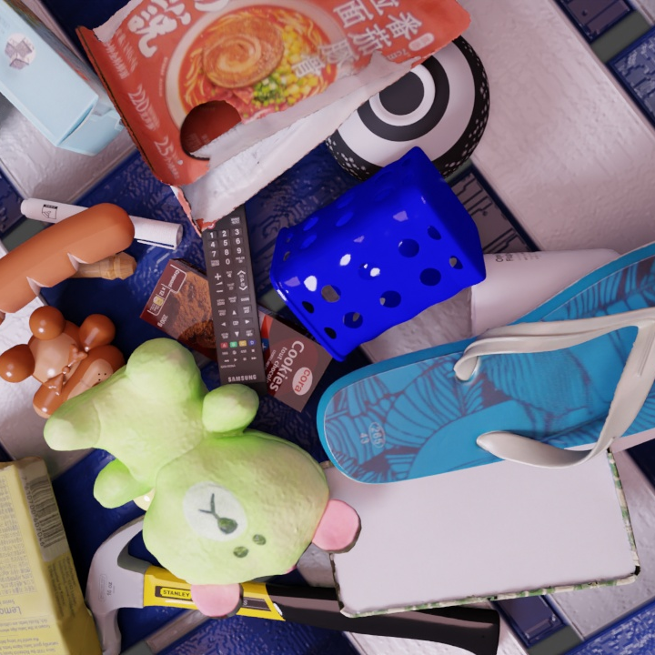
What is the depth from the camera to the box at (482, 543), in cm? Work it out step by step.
Edges: (330, 557), (633, 535)
Real size parallel to the image plane: about 21.4 cm
Size in pixels = sqrt((633 - 330)^2 + (557 - 535)^2) = 304 px
Focal length: about 830 px
Distance = focal length * real size / size in pixels = 830 * 21.4 / 304 = 58.4 cm
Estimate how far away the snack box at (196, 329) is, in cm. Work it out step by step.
Edges: (156, 285), (316, 385)
Real size parallel to the image plane: about 14.4 cm
Size in pixels = sqrt((316 - 156)^2 + (385 - 285)^2) = 189 px
Distance = focal length * real size / size in pixels = 830 * 14.4 / 189 = 63.2 cm
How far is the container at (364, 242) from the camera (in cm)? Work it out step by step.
Edges: (290, 311), (462, 205)
Real size parallel to the image plane: about 13.5 cm
Size in pixels = sqrt((462 - 290)^2 + (311 - 205)^2) = 202 px
Distance = focal length * real size / size in pixels = 830 * 13.5 / 202 = 55.5 cm
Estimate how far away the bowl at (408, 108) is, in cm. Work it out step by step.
Edges: (339, 164), (482, 64)
Real size parallel to the image plane: about 12.1 cm
Size in pixels = sqrt((482 - 339)^2 + (164 - 64)^2) = 174 px
Distance = focal length * real size / size in pixels = 830 * 12.1 / 174 = 57.7 cm
